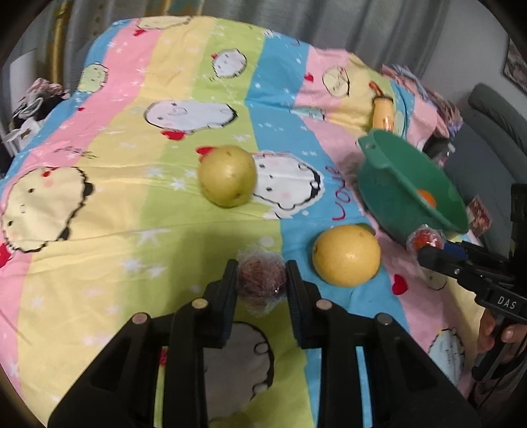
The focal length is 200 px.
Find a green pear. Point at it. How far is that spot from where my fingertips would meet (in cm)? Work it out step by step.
Where the fingertips would meet: at (264, 268), depth ≈ 13.1 cm
Green pear: at (227, 176), depth ≈ 16.1 cm
Ahead = object depth − fingertip depth = 16.1 − 13.1 = 3.0 cm
Right of the fingertips ≈ -3.0 cm
Down from the fingertips ≈ -6.6 cm
Distance = √(ahead² + right² + down²) = √(3.0² + (-3.0)² + (-6.6)²) = 7.8 cm
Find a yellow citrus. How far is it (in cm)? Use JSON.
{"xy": [346, 255], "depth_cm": 13.1}
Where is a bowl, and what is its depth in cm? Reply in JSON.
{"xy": [389, 184], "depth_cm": 19.1}
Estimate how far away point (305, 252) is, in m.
0.174
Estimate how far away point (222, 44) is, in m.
0.325
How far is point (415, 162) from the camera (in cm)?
28.6
